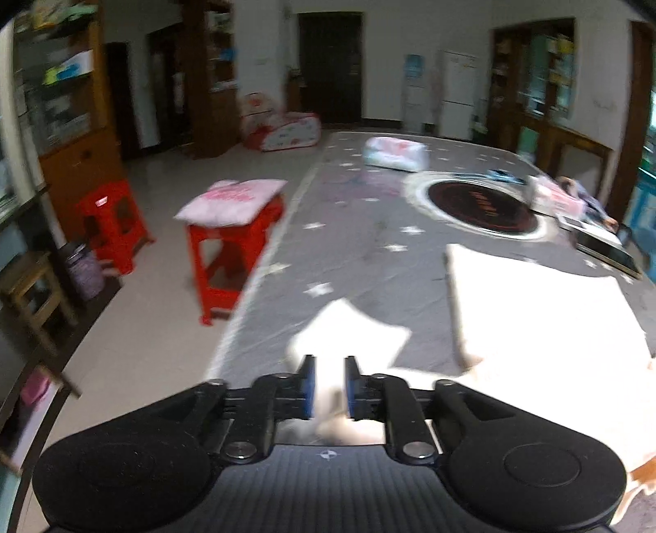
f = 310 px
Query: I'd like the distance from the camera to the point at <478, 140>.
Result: 3.79 m
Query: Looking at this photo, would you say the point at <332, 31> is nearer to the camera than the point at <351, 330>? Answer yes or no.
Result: no
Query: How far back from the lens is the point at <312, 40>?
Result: 3.45 m
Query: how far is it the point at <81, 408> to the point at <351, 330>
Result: 1.21 m
